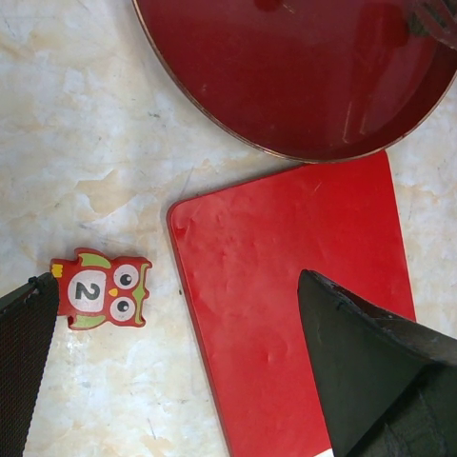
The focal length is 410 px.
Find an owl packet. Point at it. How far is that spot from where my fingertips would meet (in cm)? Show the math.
Where the fingertips would meet: at (178, 282), depth ≈ 14.9 cm
Owl packet: at (102, 283), depth ≈ 28.4 cm
Forward = object depth - fingertip depth = 28.4 - 14.9 = 13.5 cm
Right of the fingertips ≈ -5.2 cm
Down from the fingertips ≈ 1.8 cm
Distance = sqrt(forward^2 + right^2 + down^2) = sqrt(13.5^2 + (-5.2)^2 + 1.8^2) = 14.6 cm
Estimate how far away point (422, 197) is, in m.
0.377
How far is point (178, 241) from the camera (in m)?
0.307
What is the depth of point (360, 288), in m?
0.358
